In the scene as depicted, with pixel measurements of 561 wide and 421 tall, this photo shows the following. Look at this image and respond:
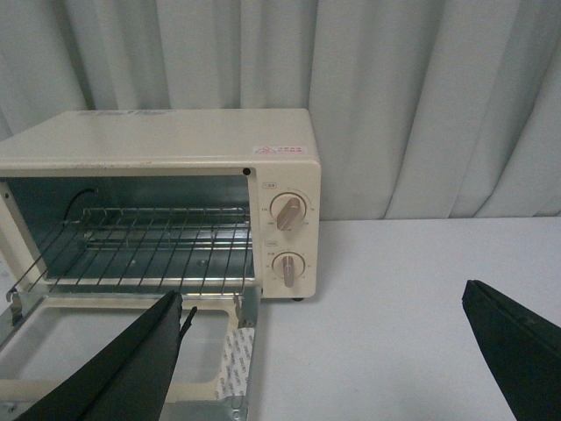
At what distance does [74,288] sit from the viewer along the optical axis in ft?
1.361

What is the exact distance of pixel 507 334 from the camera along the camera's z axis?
0.270 feet

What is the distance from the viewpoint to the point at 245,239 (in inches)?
19.14

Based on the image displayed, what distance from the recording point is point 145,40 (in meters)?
0.459

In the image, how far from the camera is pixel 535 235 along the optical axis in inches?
23.09

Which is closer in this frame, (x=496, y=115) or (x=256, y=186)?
(x=256, y=186)

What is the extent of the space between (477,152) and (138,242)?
530 mm

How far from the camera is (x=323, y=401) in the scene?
1.109 feet

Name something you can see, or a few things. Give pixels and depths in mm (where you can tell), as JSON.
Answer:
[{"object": "oven", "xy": [175, 140]}, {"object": "lowered door", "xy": [114, 342], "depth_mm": 77}]

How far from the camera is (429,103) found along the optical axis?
48.3 cm

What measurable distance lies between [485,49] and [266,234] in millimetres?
370

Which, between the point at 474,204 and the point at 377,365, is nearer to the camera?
the point at 377,365

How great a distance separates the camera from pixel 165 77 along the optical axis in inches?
19.13

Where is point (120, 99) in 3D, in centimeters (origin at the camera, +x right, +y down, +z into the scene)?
(-22.5, -16.2, 48.6)

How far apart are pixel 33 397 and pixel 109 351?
0.356 m

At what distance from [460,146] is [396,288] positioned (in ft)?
0.776

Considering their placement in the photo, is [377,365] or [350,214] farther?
[350,214]

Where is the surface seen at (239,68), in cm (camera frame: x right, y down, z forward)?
(-5.7, -20.1, 47.9)
